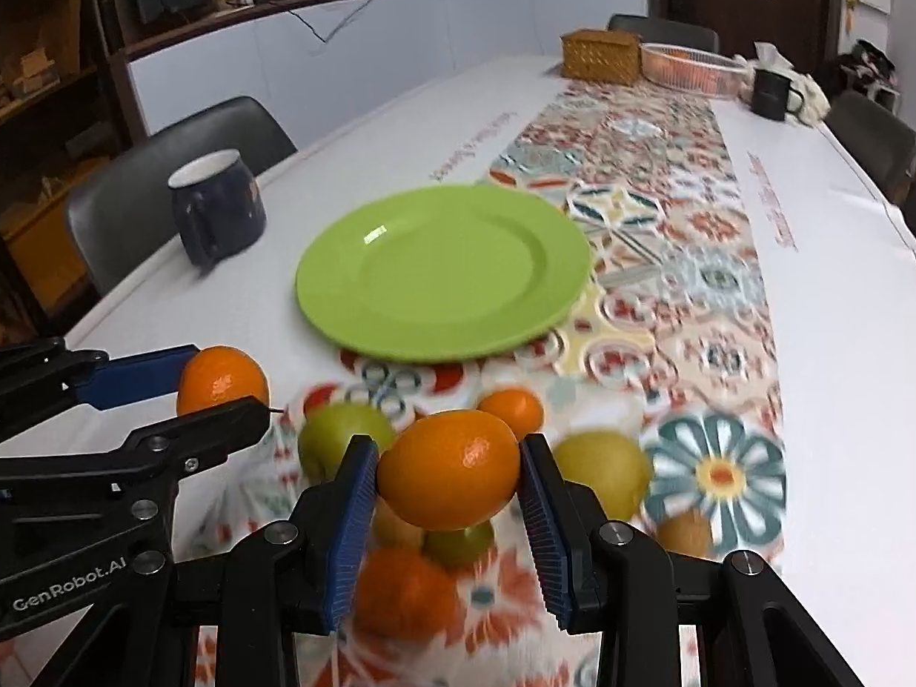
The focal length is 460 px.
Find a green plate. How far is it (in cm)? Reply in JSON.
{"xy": [438, 273], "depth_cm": 34.3}
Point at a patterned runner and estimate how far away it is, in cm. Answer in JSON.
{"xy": [664, 350], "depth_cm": 27.0}
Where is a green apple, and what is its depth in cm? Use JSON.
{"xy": [330, 424], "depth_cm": 19.5}
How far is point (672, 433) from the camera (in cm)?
22.5
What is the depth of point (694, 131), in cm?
58.6
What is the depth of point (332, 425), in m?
0.195
